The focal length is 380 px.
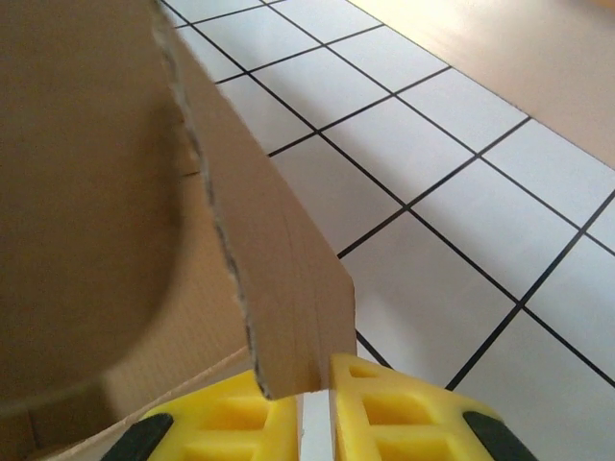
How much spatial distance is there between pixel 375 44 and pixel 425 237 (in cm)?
25.7

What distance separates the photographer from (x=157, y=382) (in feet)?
0.612

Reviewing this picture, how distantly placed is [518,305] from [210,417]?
0.238 m

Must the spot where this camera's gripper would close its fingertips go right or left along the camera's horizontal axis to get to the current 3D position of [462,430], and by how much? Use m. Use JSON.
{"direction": "right", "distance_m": 0.022}

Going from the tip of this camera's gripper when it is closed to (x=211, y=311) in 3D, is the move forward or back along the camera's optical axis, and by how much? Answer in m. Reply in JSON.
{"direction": "forward", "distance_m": 0.118}

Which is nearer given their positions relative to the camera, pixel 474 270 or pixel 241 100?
pixel 474 270

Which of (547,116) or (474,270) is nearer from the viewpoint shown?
(474,270)

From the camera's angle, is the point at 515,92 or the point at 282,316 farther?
the point at 515,92

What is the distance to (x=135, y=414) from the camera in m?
0.175

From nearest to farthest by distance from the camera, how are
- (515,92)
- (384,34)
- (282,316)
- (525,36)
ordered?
(282,316) → (525,36) → (515,92) → (384,34)

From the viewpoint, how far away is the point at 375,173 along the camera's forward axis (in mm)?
300

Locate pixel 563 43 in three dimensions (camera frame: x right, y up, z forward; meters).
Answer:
(0.222, 0.165, 0.325)

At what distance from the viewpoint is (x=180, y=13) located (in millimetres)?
402

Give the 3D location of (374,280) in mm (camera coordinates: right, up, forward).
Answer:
(43, -30, 243)

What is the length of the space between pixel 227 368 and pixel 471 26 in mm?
388

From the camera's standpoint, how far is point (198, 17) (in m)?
0.402

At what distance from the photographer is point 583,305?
0.252m

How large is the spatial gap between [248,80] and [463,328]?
0.276m

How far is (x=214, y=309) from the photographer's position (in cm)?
21.2

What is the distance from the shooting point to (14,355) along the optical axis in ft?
0.559

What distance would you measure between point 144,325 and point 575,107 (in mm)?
393

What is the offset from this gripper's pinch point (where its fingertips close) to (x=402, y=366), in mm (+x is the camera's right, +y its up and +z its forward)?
(51, -40, 120)

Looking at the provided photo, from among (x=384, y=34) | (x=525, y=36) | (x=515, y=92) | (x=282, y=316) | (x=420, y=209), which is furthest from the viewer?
(x=384, y=34)

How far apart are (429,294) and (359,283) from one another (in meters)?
0.045

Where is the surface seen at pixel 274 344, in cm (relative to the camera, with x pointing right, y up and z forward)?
(-0.5, -1.7, 6.0)

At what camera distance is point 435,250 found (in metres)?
0.263

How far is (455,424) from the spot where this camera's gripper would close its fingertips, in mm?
40
